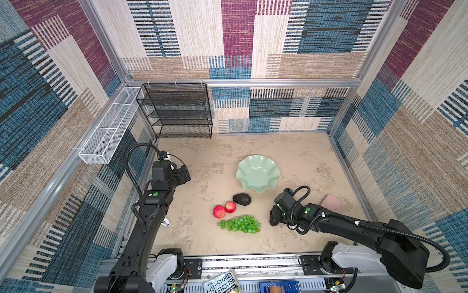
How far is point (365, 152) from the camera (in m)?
0.953
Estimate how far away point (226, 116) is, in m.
1.165
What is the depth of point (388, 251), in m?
0.416
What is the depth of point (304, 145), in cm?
118.4
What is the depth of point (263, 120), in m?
1.204
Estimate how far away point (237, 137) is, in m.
1.218
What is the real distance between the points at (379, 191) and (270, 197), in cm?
50.6
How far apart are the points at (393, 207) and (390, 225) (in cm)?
44.5
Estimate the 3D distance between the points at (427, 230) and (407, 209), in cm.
8.9
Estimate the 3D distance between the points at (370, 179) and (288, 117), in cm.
56.0
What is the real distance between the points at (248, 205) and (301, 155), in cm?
46.8
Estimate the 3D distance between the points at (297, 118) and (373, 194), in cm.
58.1
